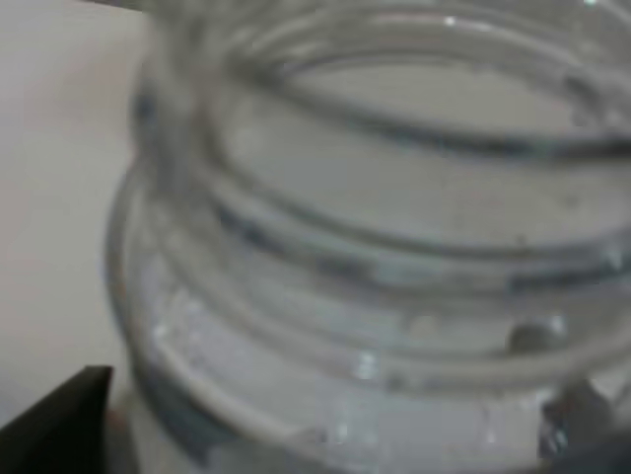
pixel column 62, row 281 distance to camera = 0.22 m
